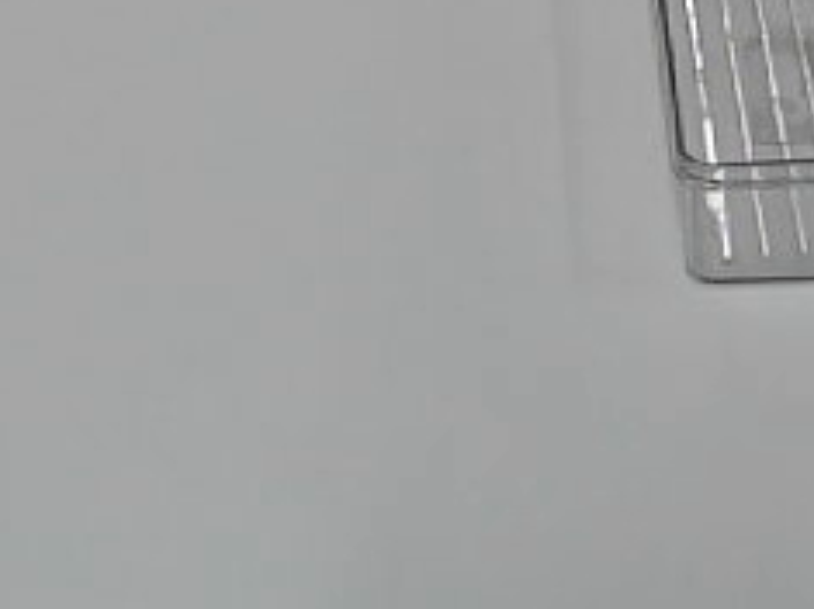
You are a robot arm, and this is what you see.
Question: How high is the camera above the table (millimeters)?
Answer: Approx. 356 mm.

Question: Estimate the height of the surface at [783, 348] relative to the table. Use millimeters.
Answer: Approx. 0 mm.

